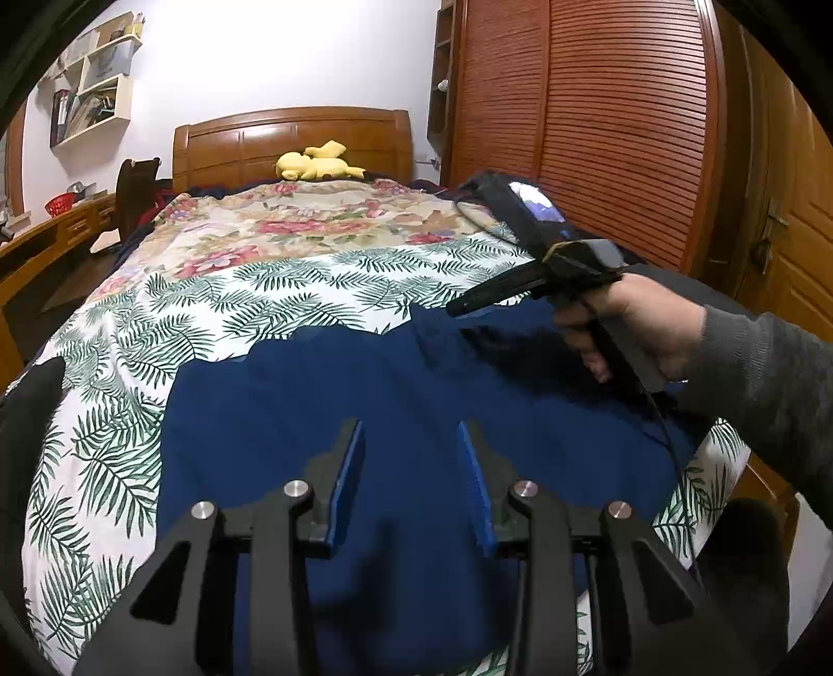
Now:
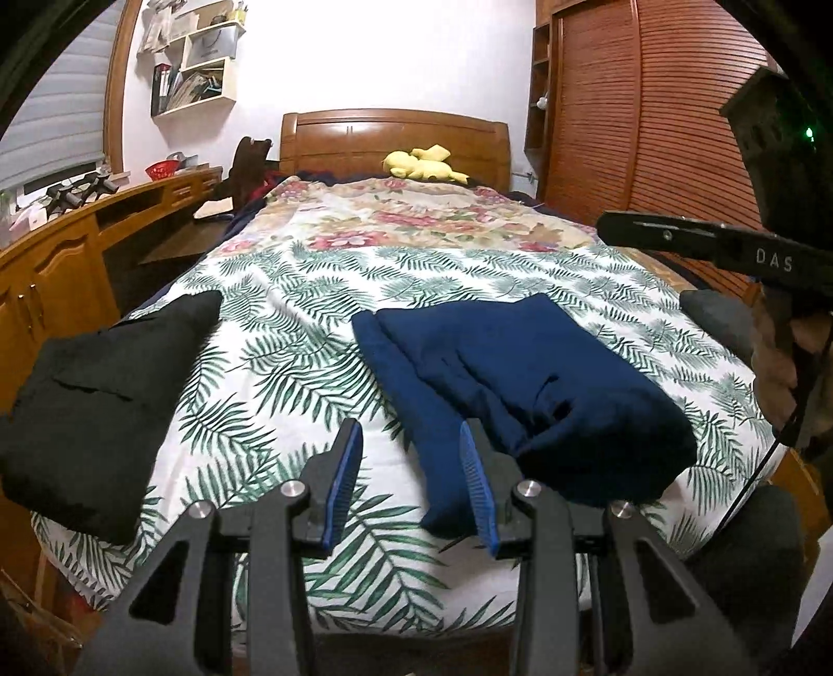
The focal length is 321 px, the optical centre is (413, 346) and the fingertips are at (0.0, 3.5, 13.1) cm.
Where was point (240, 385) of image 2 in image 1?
[67, 475]
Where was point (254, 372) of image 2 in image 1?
[79, 457]
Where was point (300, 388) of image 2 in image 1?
[111, 478]
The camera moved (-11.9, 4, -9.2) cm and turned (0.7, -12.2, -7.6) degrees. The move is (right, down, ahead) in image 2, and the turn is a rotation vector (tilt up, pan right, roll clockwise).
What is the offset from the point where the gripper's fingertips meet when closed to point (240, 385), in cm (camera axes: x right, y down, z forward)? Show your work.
Match in image 1: (67, 475)
Lens distortion: too large to triangulate
Depth by eye ≈ 29.6 cm
Right of the camera ≈ -17.9 cm
Down from the camera ≈ 4.0 cm
Offset = (right, down, depth) - fingertips = (-17.9, 4.0, 29.6) - (0.0, 3.5, 13.1) = (-17.9, 0.5, 16.5) cm
Between the fingers? no
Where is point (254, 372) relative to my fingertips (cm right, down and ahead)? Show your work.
Match in image 1: (79, 457)
Lens distortion: too large to triangulate
Depth by eye ≈ 31.8 cm
Right of the camera ≈ -17.2 cm
Down from the camera ≈ 2.8 cm
Offset = (right, down, depth) - fingertips = (-17.2, 2.8, 31.8) - (0.0, 3.5, 13.1) = (-17.2, -0.7, 18.7) cm
Between the fingers? no
